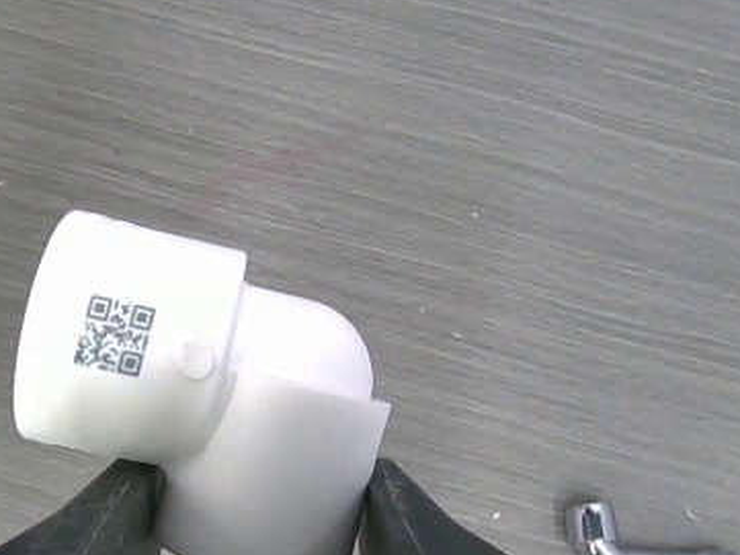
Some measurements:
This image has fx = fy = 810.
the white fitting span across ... 2.3 inches
